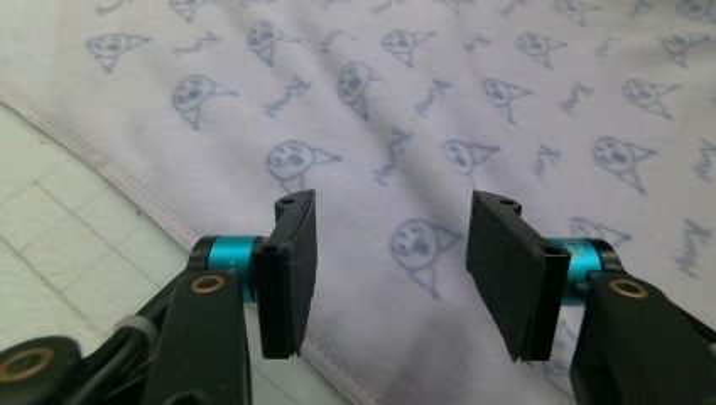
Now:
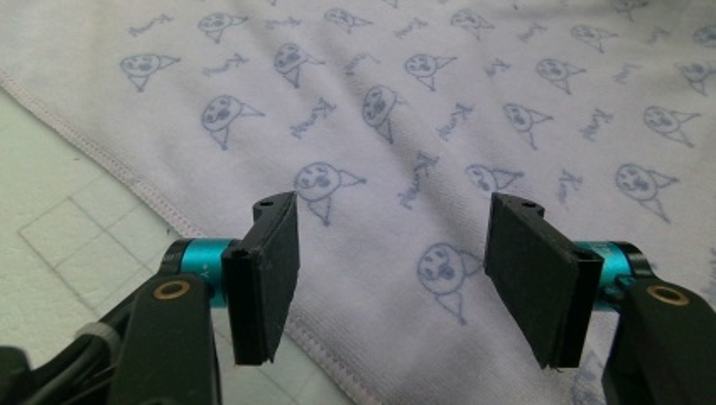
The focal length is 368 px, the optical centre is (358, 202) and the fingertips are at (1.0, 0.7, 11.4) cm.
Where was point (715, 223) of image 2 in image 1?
[689, 194]
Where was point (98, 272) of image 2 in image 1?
[66, 256]
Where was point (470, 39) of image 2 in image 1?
[449, 14]
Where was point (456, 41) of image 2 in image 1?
[435, 16]
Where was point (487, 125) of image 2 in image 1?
[465, 101]
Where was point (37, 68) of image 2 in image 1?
[1, 50]
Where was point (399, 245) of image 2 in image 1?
[373, 222]
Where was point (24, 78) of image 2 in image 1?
out of view
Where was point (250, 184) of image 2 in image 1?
[222, 164]
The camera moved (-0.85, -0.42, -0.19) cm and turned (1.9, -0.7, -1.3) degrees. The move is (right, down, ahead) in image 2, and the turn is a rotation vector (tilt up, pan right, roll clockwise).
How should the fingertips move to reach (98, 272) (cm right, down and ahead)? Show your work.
In image 1: (66, 256)
Lens distortion: small
Corrected for the turn = (66, 256) rotated by (-1.9, 0.7, 1.3) degrees = (71, 261)
Parallax in x = 71 - 98 = -27 px
Pixels from centre = 71 - 358 = -287 px
Depth = (focal length * move right - pixels from centre * move ahead) / parallax = (368 * (-0.85) - (-287) * (-0.19)) / (-27) = (-312.8 - 54.53) / (-27) = -367.33 / (-27) = 13.6 cm
Right of the camera = (x - centre x) * depth / focal length = (98 - 358) * 13.6 / 368 = -9.6 cm
Down from the camera = (y - centre y) * depth / focal length = (272 - 202) * 13.6 / 368 = 2.6 cm
From the fingertips = (right, down, depth) - fingertips = (-9.6, 2.6, 13.6) - (1.0, 0.7, 11.4) = (-10.6, 1.9, 2.2) cm
Between the fingers? no
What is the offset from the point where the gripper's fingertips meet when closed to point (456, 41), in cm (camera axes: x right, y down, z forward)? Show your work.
In image 1: (435, 16)
Lens distortion: small
Corrected for the turn = (435, 16) rotated by (-1.9, 0.7, 1.3) degrees = (442, 32)
Parallax in x = 442 - 456 = -14 px
Pixels from centre = 442 - 358 = 84 px
Depth = (focal length * move right - pixels from centre * move ahead) / parallax = (368 * (-0.85) - 84 * (-0.19)) / (-14) = (-312.8 - (-15.96)) / (-14) = -296.84 / (-14) = 21.2 cm
Right of the camera = (x - centre x) * depth / focal length = (456 - 358) * 21.2 / 368 = 5.6 cm
Down from the camera = (y - centre y) * depth / focal length = (41 - 202) * 21.2 / 368 = -9.3 cm
From the fingertips = (right, down, depth) - fingertips = (5.6, -9.3, 21.2) - (1.0, 0.7, 11.4) = (4.6, -10.0, 9.8) cm
Between the fingers? no
